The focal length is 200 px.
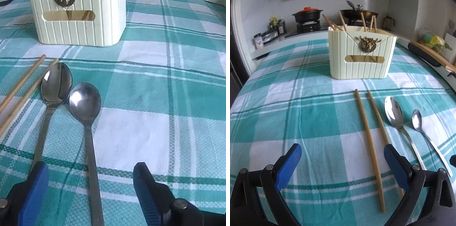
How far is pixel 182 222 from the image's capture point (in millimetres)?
66

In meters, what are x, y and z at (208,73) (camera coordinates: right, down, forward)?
(0.149, -0.059, 0.273)

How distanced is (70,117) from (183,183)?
5.42 inches

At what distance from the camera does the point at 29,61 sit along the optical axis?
302mm

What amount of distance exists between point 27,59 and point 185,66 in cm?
26.2

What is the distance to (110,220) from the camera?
13.9 cm

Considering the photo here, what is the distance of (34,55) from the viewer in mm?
314

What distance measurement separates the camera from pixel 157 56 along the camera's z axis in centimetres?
30.3

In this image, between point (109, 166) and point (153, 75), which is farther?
point (153, 75)

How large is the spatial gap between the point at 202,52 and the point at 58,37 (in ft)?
0.87

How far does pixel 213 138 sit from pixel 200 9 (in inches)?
19.90

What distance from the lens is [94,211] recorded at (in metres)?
0.14

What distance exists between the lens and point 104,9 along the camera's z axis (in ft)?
0.90

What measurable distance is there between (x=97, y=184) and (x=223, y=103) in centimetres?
18.8

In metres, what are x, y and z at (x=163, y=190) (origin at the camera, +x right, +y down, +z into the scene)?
(0.025, 0.037, 0.088)

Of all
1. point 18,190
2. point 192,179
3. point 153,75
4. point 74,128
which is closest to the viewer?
point 18,190

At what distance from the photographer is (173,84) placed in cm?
25.5

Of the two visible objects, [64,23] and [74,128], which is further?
[64,23]

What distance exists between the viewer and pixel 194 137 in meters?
0.19

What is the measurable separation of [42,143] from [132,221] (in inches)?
4.58

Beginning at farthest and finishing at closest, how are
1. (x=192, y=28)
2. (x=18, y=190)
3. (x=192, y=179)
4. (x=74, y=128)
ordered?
(x=192, y=28) → (x=74, y=128) → (x=192, y=179) → (x=18, y=190)

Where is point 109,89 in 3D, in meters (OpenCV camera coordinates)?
(-0.005, -0.030, 0.248)

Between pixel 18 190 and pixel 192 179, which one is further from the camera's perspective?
pixel 192 179
